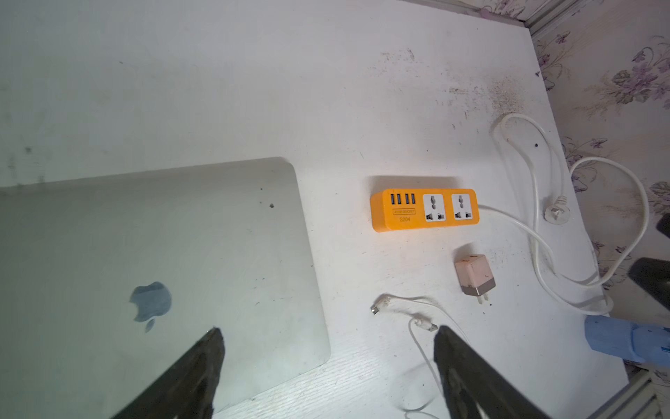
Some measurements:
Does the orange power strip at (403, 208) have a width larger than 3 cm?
yes
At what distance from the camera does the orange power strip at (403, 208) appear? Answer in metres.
0.295
